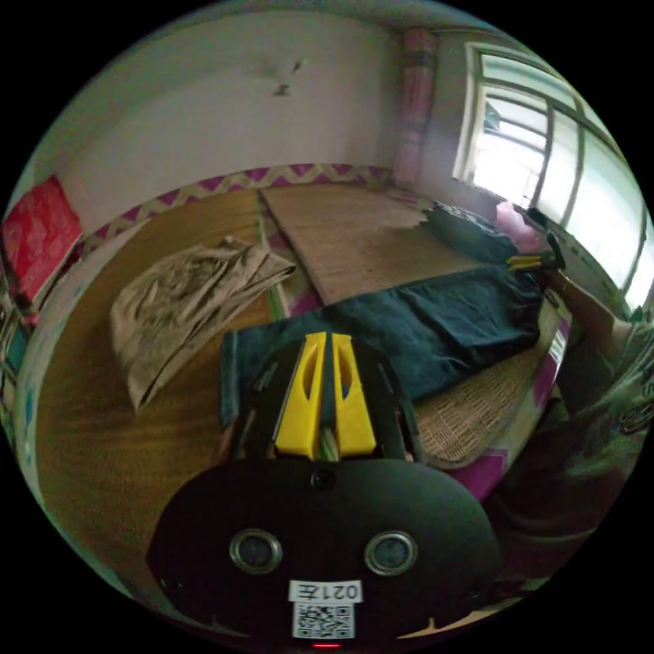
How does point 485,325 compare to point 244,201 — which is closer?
point 485,325

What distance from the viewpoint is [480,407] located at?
0.251 meters

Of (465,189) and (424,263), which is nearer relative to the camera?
(424,263)

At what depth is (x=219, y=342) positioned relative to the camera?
0.310m

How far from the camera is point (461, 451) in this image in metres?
0.211

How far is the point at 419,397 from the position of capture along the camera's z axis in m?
0.271

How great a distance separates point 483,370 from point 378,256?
0.413 meters

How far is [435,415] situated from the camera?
0.249m

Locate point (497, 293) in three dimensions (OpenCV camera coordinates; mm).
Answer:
(550, -130, 486)

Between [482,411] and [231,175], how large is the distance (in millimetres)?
1945

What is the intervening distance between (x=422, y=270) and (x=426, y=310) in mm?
187

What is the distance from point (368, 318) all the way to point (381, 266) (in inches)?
8.58

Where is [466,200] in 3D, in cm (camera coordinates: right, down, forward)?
(111.1, -108.0, 111.1)

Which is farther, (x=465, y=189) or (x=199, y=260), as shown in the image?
(x=465, y=189)

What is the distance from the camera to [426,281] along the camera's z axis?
47.2 cm

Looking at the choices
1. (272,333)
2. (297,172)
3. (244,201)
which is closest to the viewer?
(272,333)

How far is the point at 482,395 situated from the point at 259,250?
0.566 meters

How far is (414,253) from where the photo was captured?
0.577m

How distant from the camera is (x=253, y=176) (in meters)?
1.186

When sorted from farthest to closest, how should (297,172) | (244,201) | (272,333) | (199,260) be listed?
1. (297,172)
2. (244,201)
3. (199,260)
4. (272,333)

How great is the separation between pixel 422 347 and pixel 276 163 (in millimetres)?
1777

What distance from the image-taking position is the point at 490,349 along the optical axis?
324mm

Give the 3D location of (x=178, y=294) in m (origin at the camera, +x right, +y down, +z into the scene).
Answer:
(-0.344, -0.085, 0.347)
